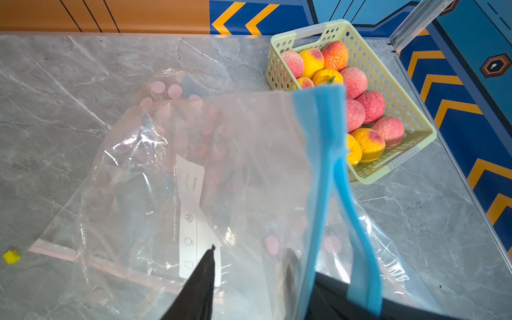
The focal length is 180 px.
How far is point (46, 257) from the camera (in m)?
0.241
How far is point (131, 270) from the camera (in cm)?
25.2
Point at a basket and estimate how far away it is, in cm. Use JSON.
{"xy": [399, 104], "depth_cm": 36.6}
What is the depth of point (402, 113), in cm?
36.6
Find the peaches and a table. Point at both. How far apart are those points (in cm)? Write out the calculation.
Peaches: at (354, 83), depth ≈ 37.8 cm
Table: at (55, 111), depth ≈ 30.4 cm
Offset across the image ≈ 55.6 cm
Depth offset = 37.8 − 30.4 = 7.4 cm
Straight-line distance = √(offset across the image² + depth offset²) = √(55.6² + 7.4²) = 56.1 cm
